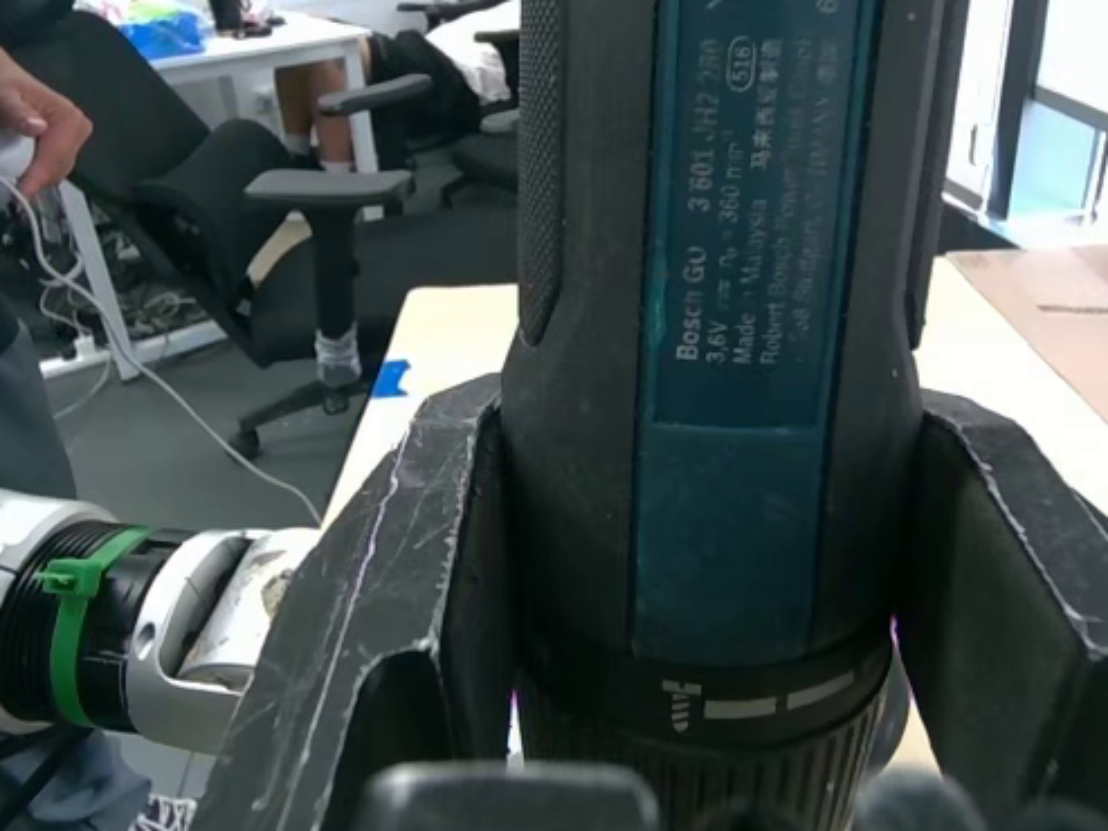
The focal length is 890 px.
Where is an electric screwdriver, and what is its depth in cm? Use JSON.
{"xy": [733, 117], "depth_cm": 6.1}
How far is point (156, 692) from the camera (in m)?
0.22
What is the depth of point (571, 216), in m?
0.07
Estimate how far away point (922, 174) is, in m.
0.07
